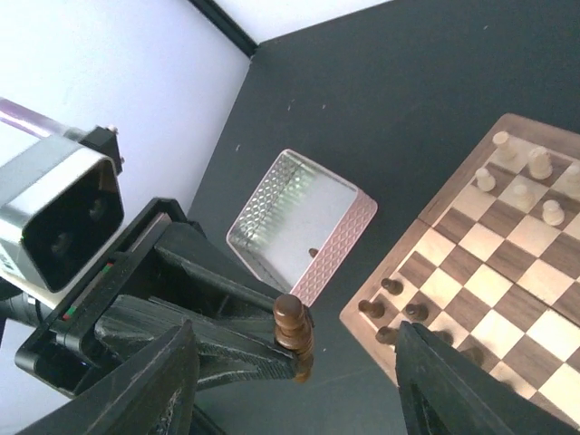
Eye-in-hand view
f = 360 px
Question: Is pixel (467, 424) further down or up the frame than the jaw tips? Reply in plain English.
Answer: Pixel (467, 424) is further down in the frame.

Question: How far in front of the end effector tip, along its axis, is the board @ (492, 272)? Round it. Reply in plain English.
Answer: I'd say 8 in.

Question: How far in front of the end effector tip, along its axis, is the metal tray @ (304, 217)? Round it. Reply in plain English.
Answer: I'd say 16 in.

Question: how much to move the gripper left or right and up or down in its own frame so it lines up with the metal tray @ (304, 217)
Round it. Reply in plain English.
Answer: It's 1 in right and 6 in down.

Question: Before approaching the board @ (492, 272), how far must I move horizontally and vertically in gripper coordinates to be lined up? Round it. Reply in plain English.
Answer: It's 7 in right and 4 in down in the gripper's frame.

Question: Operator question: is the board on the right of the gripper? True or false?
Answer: True

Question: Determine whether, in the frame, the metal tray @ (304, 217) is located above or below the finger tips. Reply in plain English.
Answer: The metal tray @ (304, 217) appears above the finger tips in the frame.

